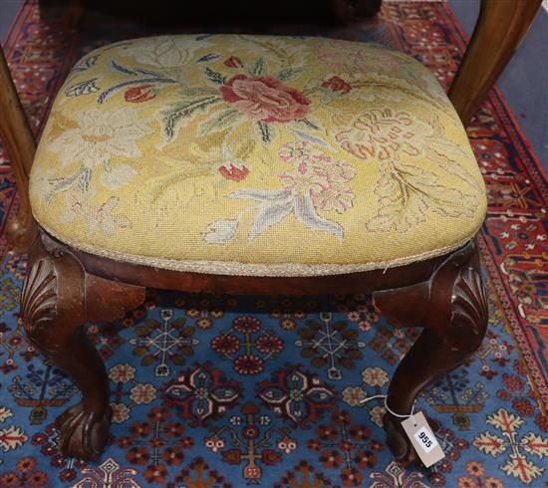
Give an estimate of the overall length of the auction tag at (x=422, y=439). Report lengths in centimeters. Return JSON. -> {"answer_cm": 7}
Do you know how wide the auction tag at (x=422, y=439) is (centimeters)? Return JSON. -> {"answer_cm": 3}
how long is the needlepoint upholstery
Report lengths in centimeters. Return JSON. -> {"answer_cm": 51}
Please report the distance between the lens and the auction tag at (x=422, y=439). Report lengths in centimeters. Return JSON. -> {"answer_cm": 157}
